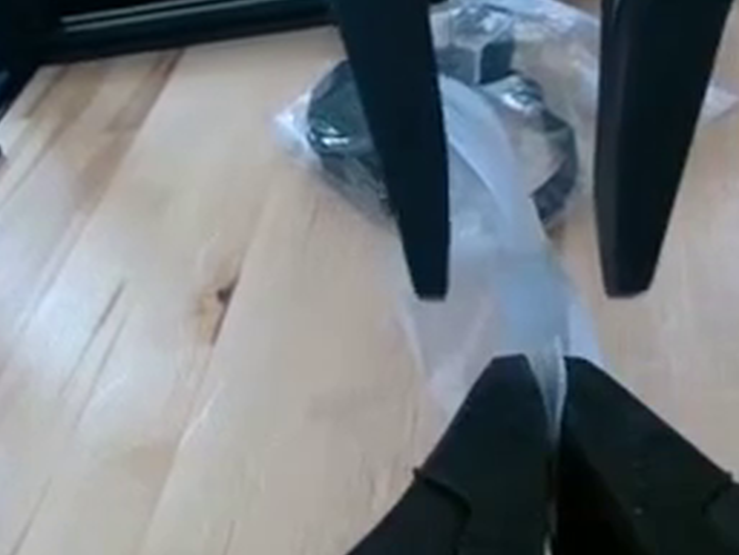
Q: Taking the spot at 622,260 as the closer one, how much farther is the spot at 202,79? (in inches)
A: approx. 16.1 inches
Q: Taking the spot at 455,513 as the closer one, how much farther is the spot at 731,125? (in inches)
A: approx. 11.9 inches
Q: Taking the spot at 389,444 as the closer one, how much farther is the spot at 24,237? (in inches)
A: approx. 5.7 inches
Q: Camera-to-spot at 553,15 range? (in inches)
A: approx. 17.1 inches
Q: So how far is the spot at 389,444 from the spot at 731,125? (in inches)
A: approx. 7.7 inches
